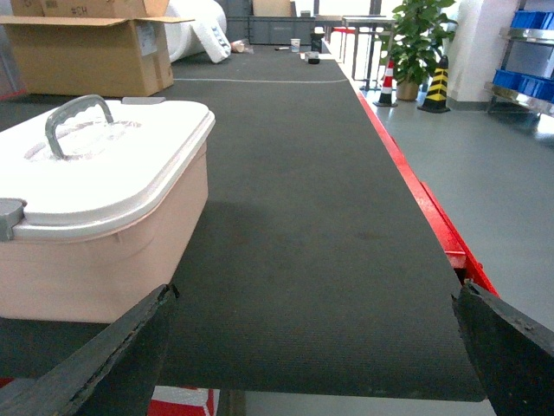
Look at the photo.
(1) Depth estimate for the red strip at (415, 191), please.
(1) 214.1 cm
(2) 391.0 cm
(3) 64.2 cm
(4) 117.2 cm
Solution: 3
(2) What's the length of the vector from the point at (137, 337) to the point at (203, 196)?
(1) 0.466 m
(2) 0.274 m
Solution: 1
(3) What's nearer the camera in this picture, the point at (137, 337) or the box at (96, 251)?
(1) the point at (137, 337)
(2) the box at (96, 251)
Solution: 1
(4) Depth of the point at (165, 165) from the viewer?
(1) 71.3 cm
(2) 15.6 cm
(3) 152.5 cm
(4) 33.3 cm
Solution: 4
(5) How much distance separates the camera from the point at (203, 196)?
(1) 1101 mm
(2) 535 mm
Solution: 2
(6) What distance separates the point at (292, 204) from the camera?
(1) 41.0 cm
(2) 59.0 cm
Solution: 2
